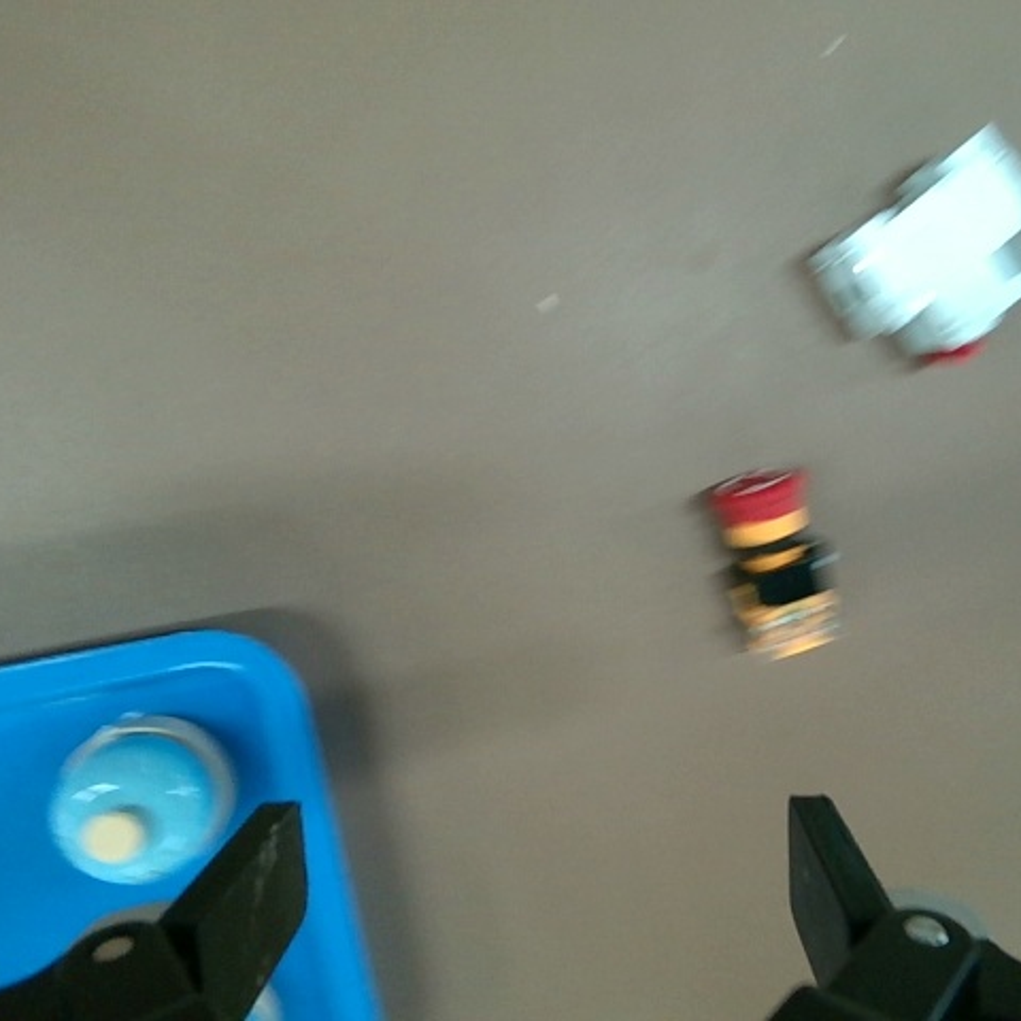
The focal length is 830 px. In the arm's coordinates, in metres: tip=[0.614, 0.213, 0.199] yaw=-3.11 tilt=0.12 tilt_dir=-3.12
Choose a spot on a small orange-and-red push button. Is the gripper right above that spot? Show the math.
Small orange-and-red push button: pixel (775, 562)
Going straight down, the gripper lands at: (516, 597)
Error right in the image ≈ 0.110 m
Error up in the image ≈ 0.015 m
Image right, in the arm's axes = (cos(yaw), sin(yaw)) = (cos(-3.11), sin(-3.11)) = (-1.000, -0.032)
Image up, in the arm's axes = (-sin(yaw), cos(yaw)) = (0.032, -1.000)
Move = error right × image right + error up × image up = 0.110 × (-1.000, -0.032) + 0.015 × (0.032, -1.000) = (-0.110, -0.019) m
New position = tip + move = (0.614, 0.213) + (-0.110, -0.019) = (0.504, 0.194) m
Distance to move = √((-0.110)² + (-0.019)²) = 0.112 m
Lined up (within 0.02 m)? 0.112 ≥ 0.02, so no
